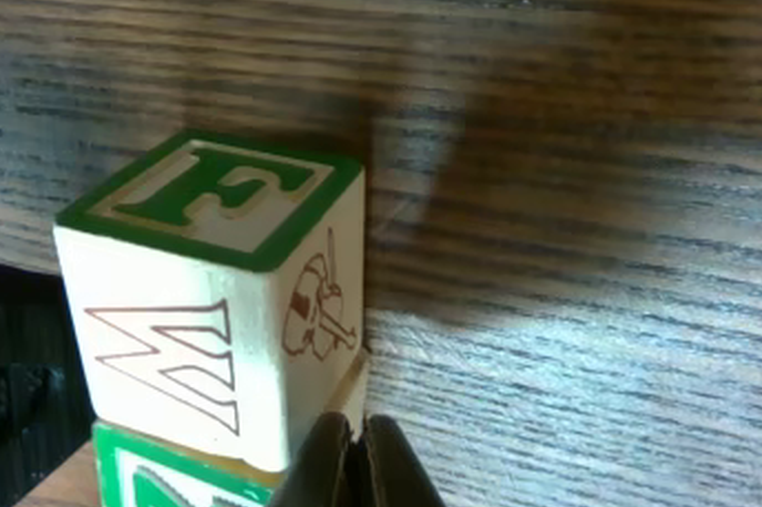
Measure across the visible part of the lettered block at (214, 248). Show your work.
Real size ≈ 4.0 cm
Opposite edges: (180, 444), (233, 139)
Size in pixels = √((233 − 180)² + (444 − 139)²) = 310 px
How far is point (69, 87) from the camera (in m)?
0.11
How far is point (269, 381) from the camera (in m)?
0.08
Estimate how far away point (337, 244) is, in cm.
9.1
